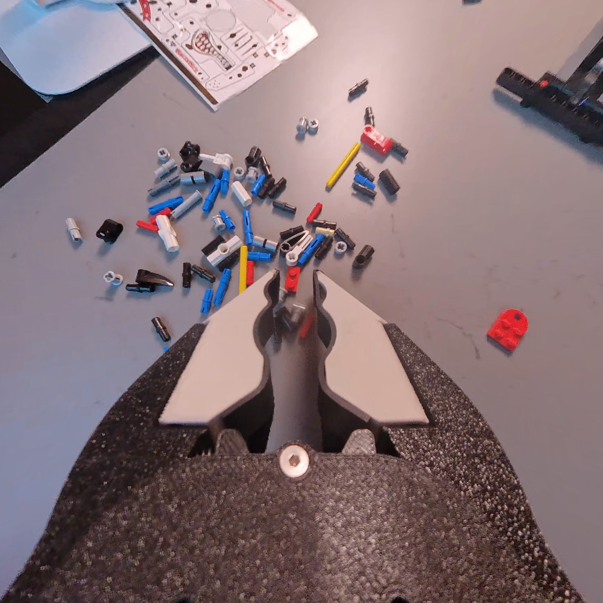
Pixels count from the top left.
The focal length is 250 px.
The z-distance from the camera to the spot at pixel <381, 62> is 19.9cm.
The z-distance from the camera to the spot at pixel <537, 401> is 15.0cm.
The spot at pixel <399, 138> appears at a camera distance of 18.5cm.
